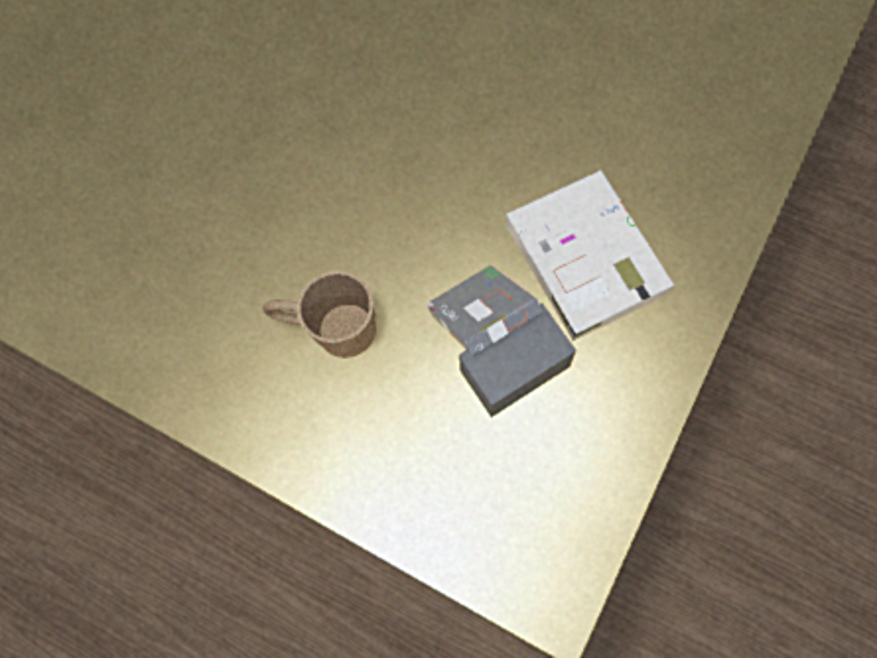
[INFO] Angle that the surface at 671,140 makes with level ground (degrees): 0°
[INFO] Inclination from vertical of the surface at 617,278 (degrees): 90°
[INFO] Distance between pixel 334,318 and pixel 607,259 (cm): 28.6 cm
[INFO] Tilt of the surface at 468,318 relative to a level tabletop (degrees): 43°
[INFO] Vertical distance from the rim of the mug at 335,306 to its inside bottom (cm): 7.0 cm
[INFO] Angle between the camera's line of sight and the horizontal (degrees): 71°
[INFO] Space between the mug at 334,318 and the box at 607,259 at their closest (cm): 16.6 cm
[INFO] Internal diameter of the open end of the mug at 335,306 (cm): 6.5 cm
